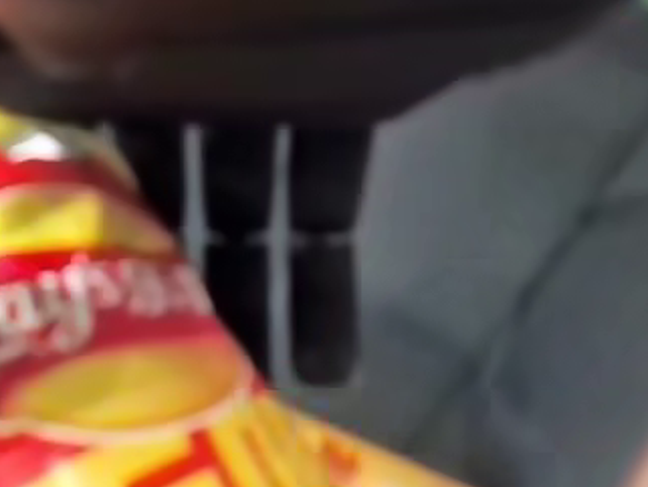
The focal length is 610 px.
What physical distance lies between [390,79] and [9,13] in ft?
0.13

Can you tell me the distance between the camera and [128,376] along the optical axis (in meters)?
0.07

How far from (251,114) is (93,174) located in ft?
0.09

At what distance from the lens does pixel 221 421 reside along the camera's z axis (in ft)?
0.23

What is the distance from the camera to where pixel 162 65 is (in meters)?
0.06

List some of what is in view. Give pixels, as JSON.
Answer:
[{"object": "dark shelf", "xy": [537, 247]}]

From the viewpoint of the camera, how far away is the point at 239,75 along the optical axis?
0.07 meters

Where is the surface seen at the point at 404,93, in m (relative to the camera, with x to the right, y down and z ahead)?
(0.009, -0.017, 0.073)

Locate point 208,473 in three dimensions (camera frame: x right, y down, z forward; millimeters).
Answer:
(-12, 25, 64)

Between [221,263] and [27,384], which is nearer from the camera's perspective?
[27,384]

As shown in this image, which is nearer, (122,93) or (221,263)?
(122,93)

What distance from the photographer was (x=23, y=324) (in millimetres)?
65

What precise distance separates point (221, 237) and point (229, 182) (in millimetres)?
13

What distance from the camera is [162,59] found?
59 millimetres

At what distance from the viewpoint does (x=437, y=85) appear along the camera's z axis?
0.07m

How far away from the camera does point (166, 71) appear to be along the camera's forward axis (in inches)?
2.43

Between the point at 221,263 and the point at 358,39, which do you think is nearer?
the point at 358,39

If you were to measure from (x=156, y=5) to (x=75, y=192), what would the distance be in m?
0.04
